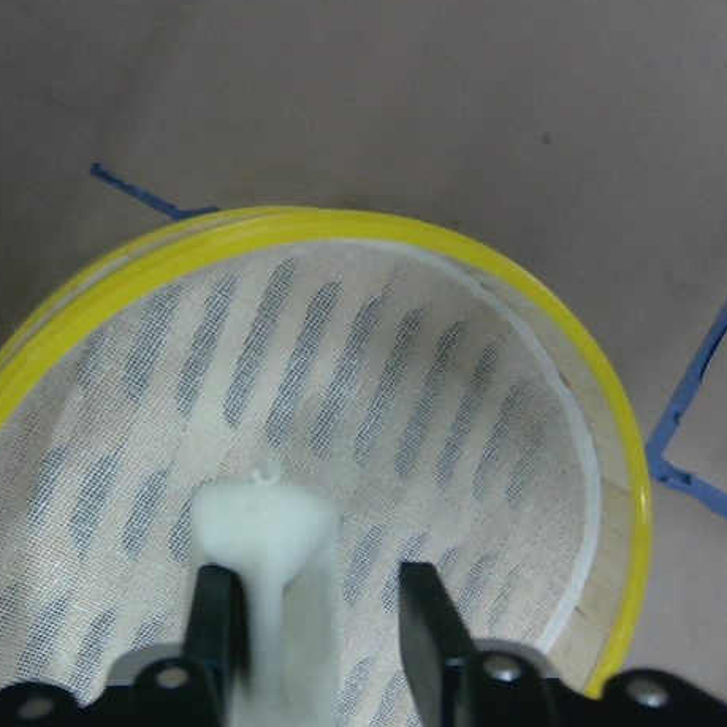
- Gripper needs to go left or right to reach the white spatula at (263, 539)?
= left
